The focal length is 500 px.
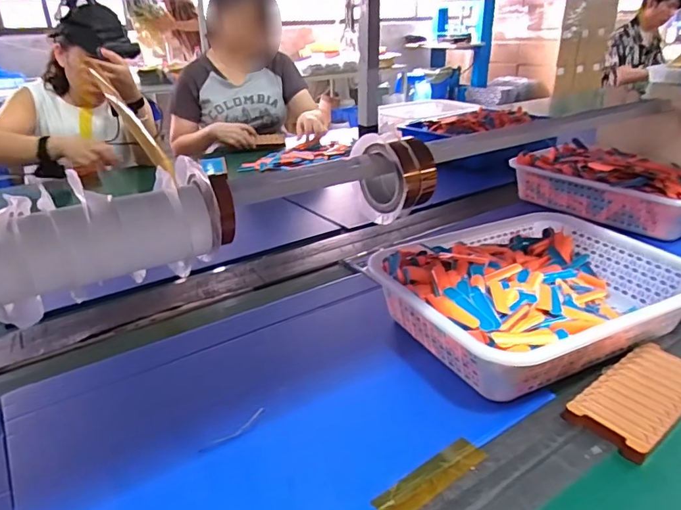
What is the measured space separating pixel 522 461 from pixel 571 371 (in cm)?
13.4

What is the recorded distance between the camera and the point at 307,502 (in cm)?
41.2

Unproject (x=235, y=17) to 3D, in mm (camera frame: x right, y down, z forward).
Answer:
(-300, -676, 1407)

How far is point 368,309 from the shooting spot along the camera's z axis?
677mm

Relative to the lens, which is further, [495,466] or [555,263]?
[555,263]

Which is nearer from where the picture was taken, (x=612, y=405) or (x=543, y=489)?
(x=543, y=489)

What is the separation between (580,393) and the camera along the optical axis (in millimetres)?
508

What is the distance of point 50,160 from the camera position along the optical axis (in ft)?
3.751

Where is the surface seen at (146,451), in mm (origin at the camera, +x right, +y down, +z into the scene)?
(-179, 182, 454)

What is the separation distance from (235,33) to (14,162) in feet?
2.246

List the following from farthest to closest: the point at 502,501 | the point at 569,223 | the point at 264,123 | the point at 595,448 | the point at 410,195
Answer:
the point at 264,123
the point at 569,223
the point at 410,195
the point at 595,448
the point at 502,501

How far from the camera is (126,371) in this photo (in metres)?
0.545

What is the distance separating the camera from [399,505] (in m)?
0.406

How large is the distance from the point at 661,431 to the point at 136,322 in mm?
594

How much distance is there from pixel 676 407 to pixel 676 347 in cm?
14.8

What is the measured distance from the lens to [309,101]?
158.0 centimetres

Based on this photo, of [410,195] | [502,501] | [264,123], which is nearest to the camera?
[502,501]

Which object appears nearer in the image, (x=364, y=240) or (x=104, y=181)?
(x=364, y=240)

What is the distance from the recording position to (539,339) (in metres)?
0.479

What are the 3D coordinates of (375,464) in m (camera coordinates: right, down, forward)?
(0.031, 0.189, 0.448)

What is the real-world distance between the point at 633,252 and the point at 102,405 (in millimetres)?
673

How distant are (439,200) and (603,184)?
0.990ft

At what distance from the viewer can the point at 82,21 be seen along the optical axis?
3.915ft
